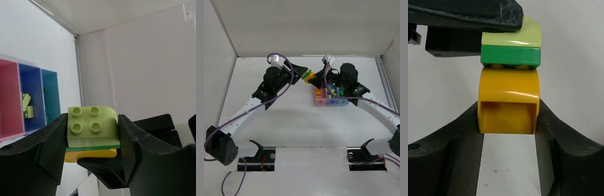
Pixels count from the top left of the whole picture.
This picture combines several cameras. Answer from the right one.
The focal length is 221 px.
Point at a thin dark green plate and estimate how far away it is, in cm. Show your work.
Pixel: (509, 56)
Edges: (481, 55), (540, 58)
Size in the image = √((540 − 481)² + (58 − 55)²) = 59 px
Real size ≈ 3.2 cm
Depth = focal length × real size ÷ size in the image = 221 × 3.2 ÷ 59 = 12.0 cm
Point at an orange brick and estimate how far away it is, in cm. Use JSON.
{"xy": [508, 91], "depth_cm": 11.8}
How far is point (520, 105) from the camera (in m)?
0.126
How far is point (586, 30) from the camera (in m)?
0.535
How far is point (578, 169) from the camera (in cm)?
4.7
